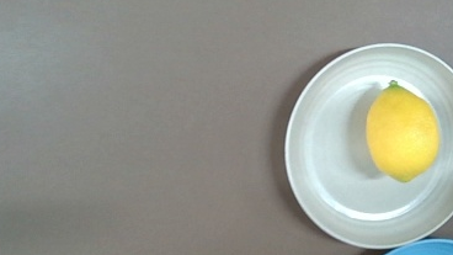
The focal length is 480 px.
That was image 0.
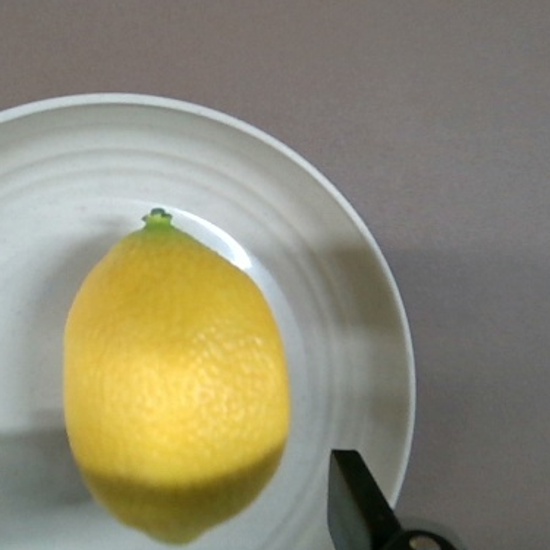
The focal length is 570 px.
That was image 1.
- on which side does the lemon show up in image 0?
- Right
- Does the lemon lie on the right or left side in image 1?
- Left
